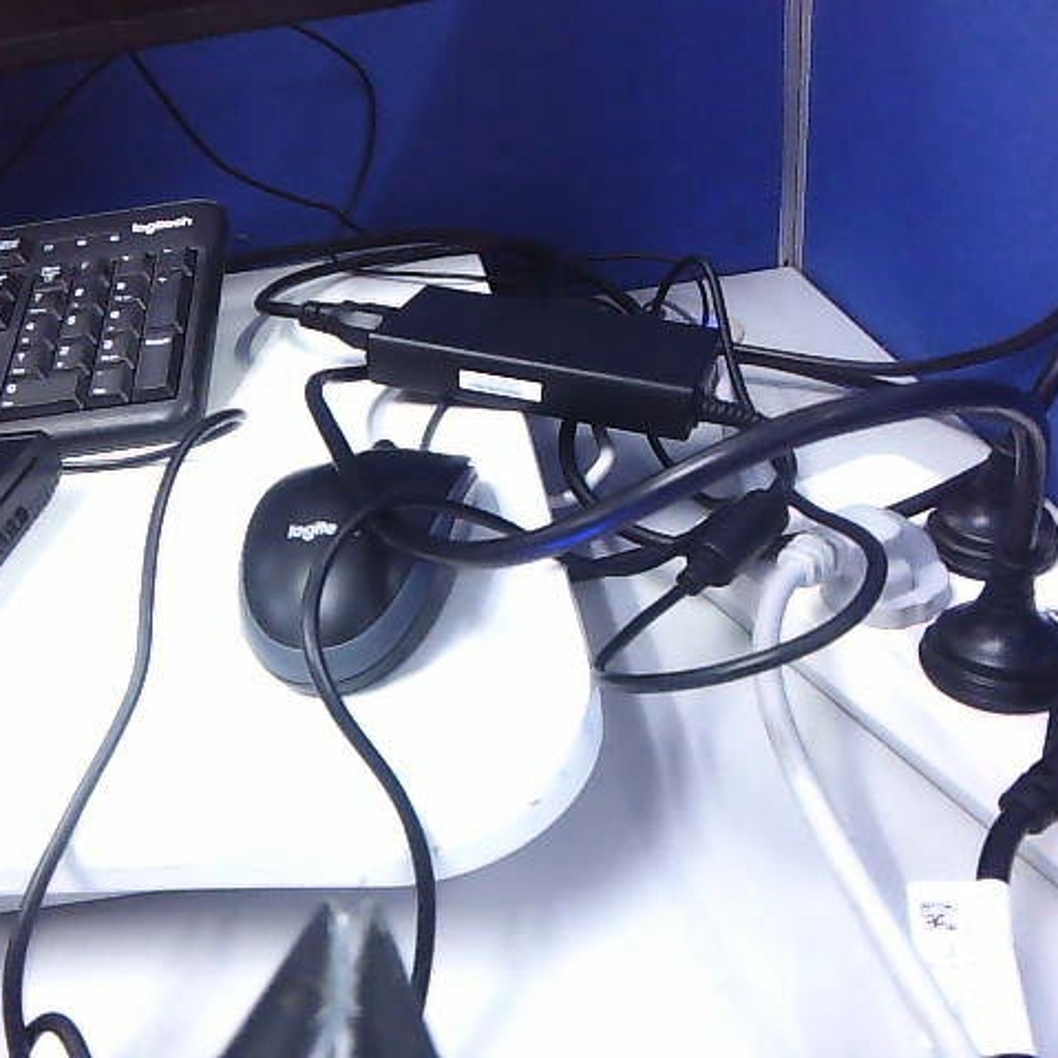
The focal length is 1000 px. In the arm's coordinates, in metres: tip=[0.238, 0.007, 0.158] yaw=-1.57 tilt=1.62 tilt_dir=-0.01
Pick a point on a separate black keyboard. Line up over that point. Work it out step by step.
Separate black keyboard: pixel (67, 328)
Where the gripper would land: below the picture
Offset right in the picture ≈ -0.168 m
Offset up in the picture ≈ 0.354 m
Picture right, in the arm's axes = (cos(yaw), sin(yaw)) = (cos(-1.57), sin(-1.57)) = (0.001, -1.000)
Picture up, in the arm's axes = (-sin(yaw), cos(yaw)) = (1.000, 0.001)
Move = offset right * picture right + offset up * picture up = -0.168 * (0.001, -1.000) + 0.354 * (1.000, 0.001) = (0.354, 0.168) m
Goal = tip + move = (0.238, 0.007) + (0.354, 0.168) = (0.592, 0.175) m
Distance to move = sqrt(0.354^2 + 0.168^2) = 0.392 m
Lined up before moving (within 0.02 m)? 0.392 >= 0.02, so no
